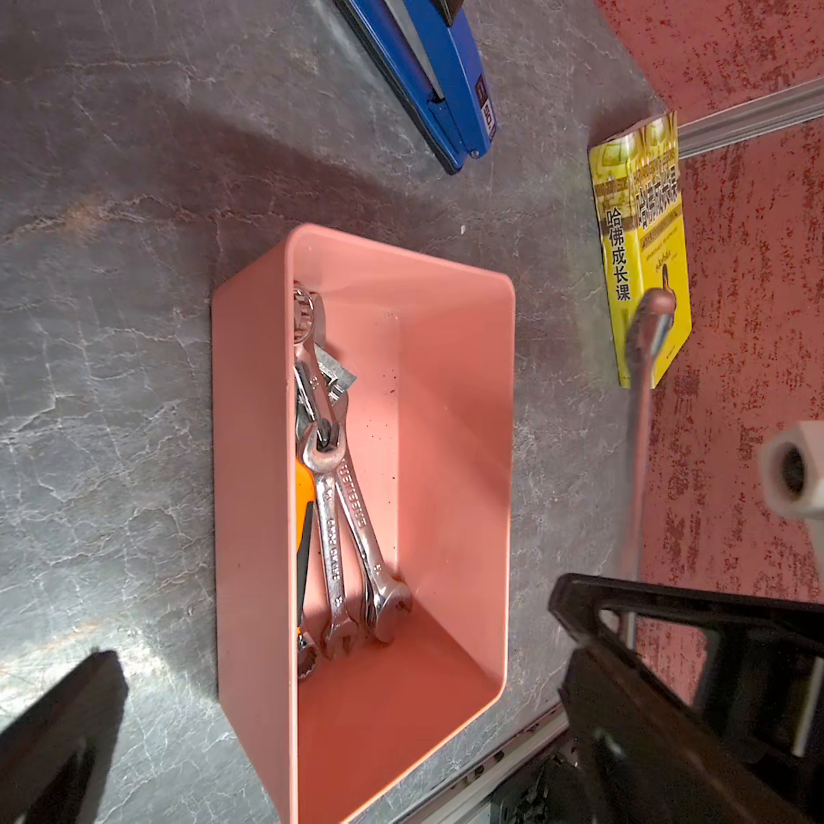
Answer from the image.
> How far to the side of the end effector does the blue stapler at pixel (x=416, y=36) lie in centimetres? A rough figure will do. Answer in a sentence.
Seen from the wrist camera, the blue stapler at pixel (x=416, y=36) is offset from the fingertips by 4 centimeters to the right.
> how much distance between gripper fingers and the salmon-pink storage box at pixel (x=334, y=733)
Use centimetres. A rough figure will do. Answer in a sentence.
From the end effector fingertips to the salmon-pink storage box at pixel (x=334, y=733) it is 19 centimeters.
> if the hand moves 22 centimeters straight ahead, does it still fall short of the blue stapler at pixel (x=416, y=36)
Yes
